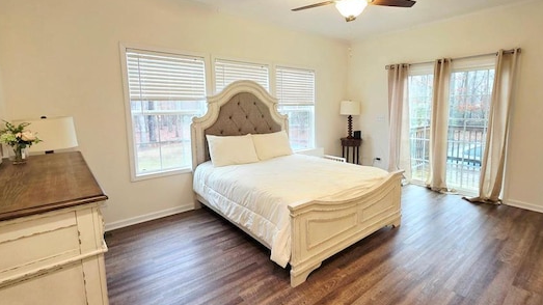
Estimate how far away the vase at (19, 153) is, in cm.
189.2
